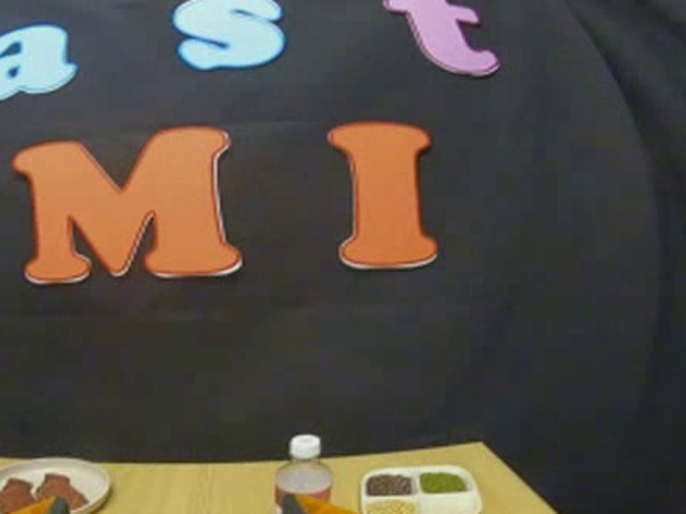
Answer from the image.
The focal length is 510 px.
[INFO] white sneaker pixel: not in this picture
[INFO] spatial distance the spot at (x=264, y=500) to the wooden table seen at (x=177, y=505): 0.120 m
[INFO] measured depth of the white divided tray: 0.599 m
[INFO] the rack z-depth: rack not visible
